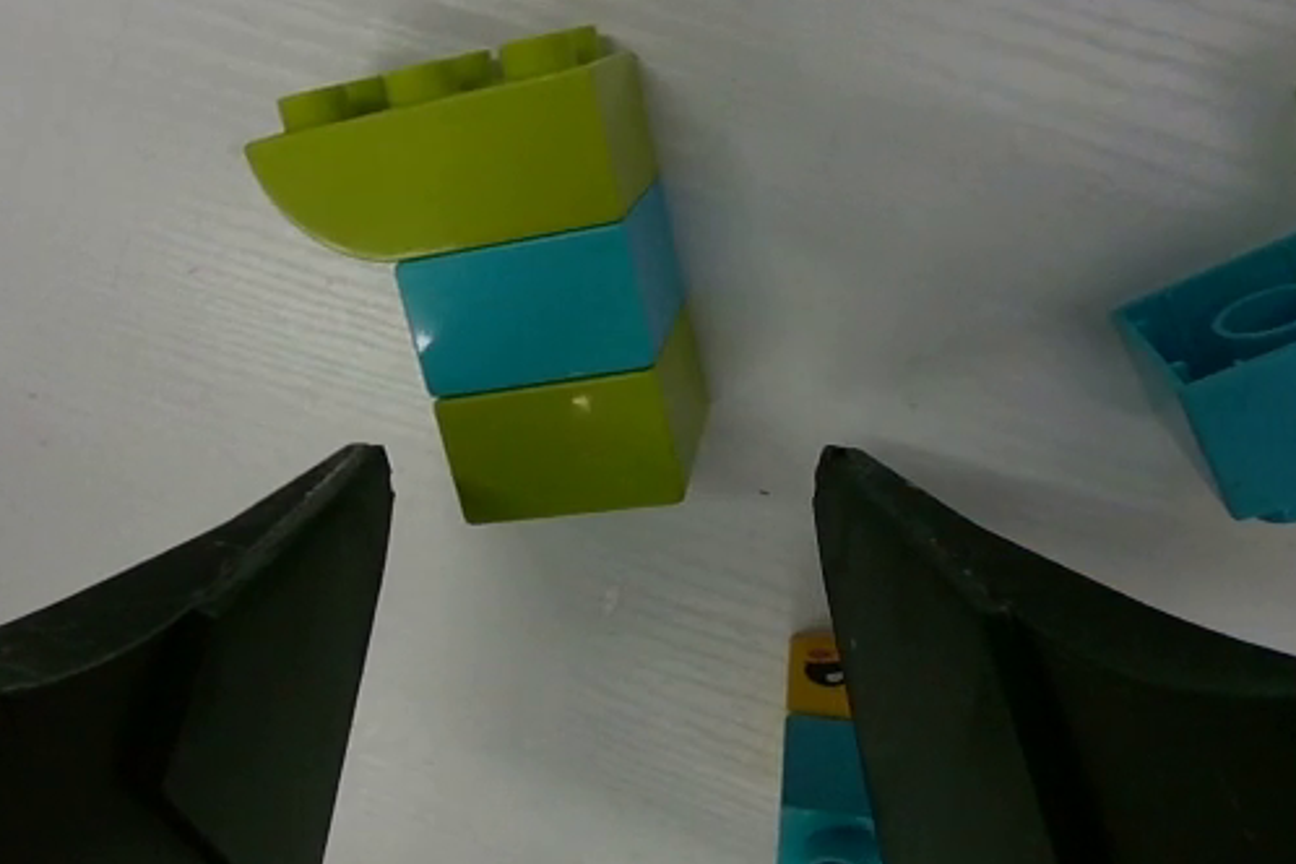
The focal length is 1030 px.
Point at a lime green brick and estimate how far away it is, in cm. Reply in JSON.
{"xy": [469, 149], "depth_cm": 12.3}
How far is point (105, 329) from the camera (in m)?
0.182
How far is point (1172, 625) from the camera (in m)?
0.082
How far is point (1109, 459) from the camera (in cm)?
15.2
